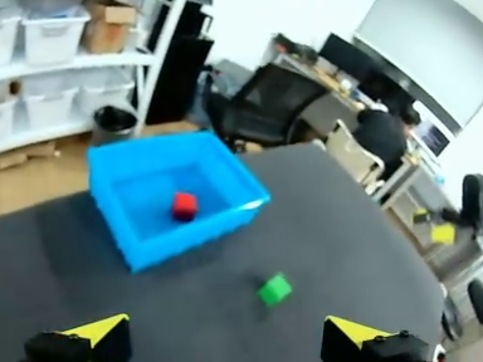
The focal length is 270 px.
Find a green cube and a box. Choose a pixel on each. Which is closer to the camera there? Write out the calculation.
Green cube: pixel (274, 287), depth ~ 35.7 cm
Box: pixel (142, 241), depth ~ 26.9 cm
Compare the depths: 26.9 < 35.7
Answer: box
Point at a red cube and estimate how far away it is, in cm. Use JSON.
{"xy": [184, 204], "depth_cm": 38.0}
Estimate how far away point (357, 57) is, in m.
2.303
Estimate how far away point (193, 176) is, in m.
0.469
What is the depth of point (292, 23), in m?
2.020
